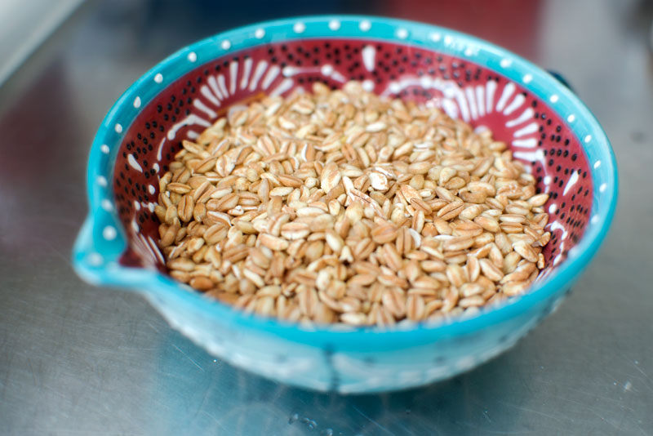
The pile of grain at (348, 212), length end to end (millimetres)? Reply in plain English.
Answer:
Roughly 97 millimeters at its longest.
